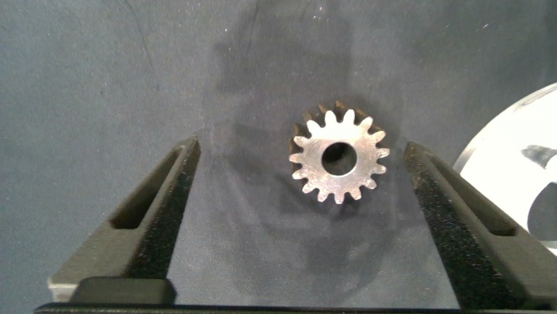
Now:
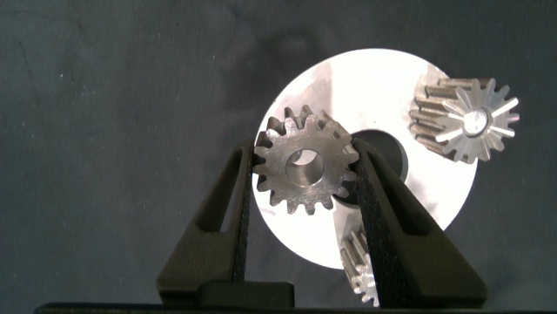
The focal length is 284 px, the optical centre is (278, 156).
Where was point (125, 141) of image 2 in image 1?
[335, 88]
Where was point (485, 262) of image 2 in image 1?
out of view
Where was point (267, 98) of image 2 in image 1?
[512, 93]
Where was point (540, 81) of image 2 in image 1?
out of view
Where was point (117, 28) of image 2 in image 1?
out of view
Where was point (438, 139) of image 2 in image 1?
out of view
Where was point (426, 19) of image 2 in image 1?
out of view
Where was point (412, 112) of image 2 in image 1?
out of view
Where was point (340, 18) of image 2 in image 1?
out of view
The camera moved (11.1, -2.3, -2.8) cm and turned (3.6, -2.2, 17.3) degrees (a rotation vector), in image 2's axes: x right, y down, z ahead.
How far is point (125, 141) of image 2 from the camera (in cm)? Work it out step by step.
Same point in image 1: (335, 88)
Lens distortion: small
With the camera's turn undone = (335, 88) rotated by (-3.6, 2.2, -17.3) degrees = (325, 91)
Disparity in x = 325 - 125 = 200 px
Pixels from centre = 325 - 278 = 47 px
Depth = (focal length · move right - pixels from centre · move ahead) / disparity = (284 · 11.1 - 47 · (-2.8)) / 200 = (3152.4 - (-131.6)) / 200 = 3284 / 200 = 16.4 cm
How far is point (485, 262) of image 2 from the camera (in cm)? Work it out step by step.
Same point in image 1: out of view, so can't triangulate
Depth by eye ≈ 20.1 cm
